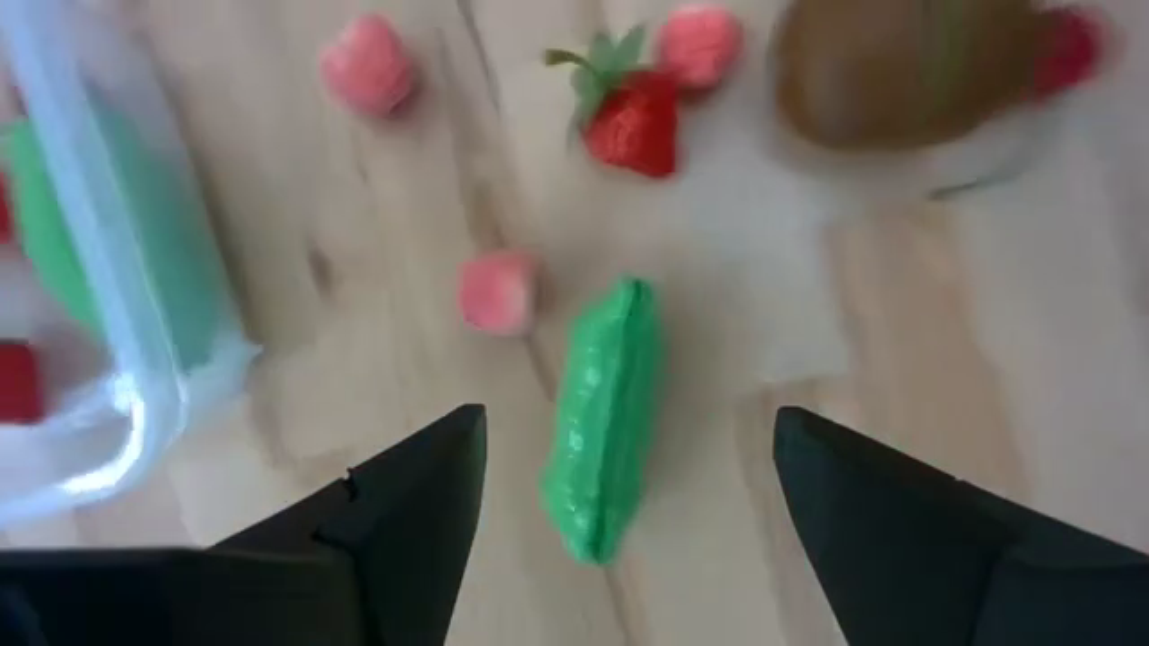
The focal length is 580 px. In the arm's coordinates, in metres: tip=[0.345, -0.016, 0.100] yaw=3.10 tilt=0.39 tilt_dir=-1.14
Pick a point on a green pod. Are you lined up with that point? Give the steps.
Green pod: at (607, 395)
Where the gripper would land: (657, 384)
Offset right in the picture ≈ -0.015 m
Offset up in the picture ≈ -0.004 m
Picture right, in the arm's axes = (cos(yaw), sin(yaw)) = (cos(3.10), sin(3.10)) = (-0.999, 0.042)
Picture up, in the arm's axes = (-sin(yaw), cos(yaw)) = (-0.042, -0.999)
Move = offset right × picture right + offset up × picture up = -0.015 × (-0.999, 0.042) + (-0.004) × (-0.042, -0.999) = (0.015, 0.003) m
New position = tip + move = (0.345, -0.016) + (0.015, 0.003) = (0.360, -0.013) m
Distance to move = √(0.015² + 0.003²) = 0.015 m
Lined up (within 0.02 m)? 0.015 < 0.02, so yes
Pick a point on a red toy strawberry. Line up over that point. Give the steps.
Red toy strawberry: at (629, 96)
Where the gripper would land: (657, 384)
Offset right in the picture ≈ -0.008 m
Offset up in the picture ≈ 0.092 m
Picture right, in the arm's axes = (cos(yaw), sin(yaw)) = (cos(3.10), sin(3.10)) = (-0.999, 0.042)
Picture up, in the arm's axes = (-sin(yaw), cos(yaw)) = (-0.042, -0.999)
Move = offset right × picture right + offset up × picture up = -0.008 × (-0.999, 0.042) + 0.092 × (-0.042, -0.999) = (0.004, -0.092) m
New position = tip + move = (0.345, -0.016) + (0.004, -0.092) = (0.349, -0.108) m
Distance to move = √(0.004² + (-0.092)²) = 0.092 m
Lined up to begin with (within 0.02 m)? 0.092 ≥ 0.02, so no
